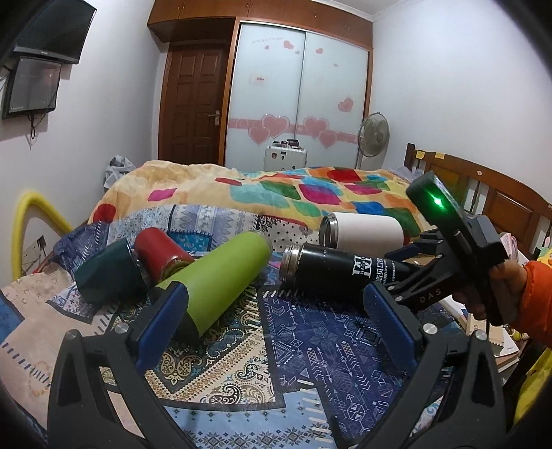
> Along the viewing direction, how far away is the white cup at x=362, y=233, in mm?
306 millimetres or so.
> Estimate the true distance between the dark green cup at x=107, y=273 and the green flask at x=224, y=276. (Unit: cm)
My estimate is 14.1 centimetres.
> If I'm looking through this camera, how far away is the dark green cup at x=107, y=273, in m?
Around 0.178 metres.
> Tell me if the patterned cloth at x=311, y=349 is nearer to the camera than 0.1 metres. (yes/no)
No.
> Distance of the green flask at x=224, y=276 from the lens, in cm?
21.1 centimetres, roughly.
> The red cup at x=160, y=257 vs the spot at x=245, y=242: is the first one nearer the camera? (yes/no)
Yes.
